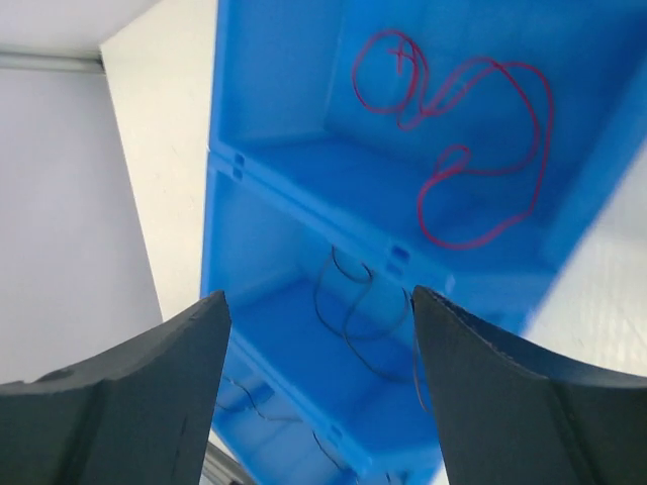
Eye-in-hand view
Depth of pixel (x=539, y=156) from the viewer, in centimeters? About 24.5 centimeters.
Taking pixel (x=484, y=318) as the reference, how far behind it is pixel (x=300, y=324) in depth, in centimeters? About 14.6 centimeters.
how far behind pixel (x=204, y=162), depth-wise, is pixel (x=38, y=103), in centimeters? About 12.2 centimeters.
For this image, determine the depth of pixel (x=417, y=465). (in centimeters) About 28.0 centimeters.
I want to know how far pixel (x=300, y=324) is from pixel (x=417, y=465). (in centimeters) About 14.7 centimeters.
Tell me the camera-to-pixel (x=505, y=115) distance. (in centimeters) About 25.2 centimeters.
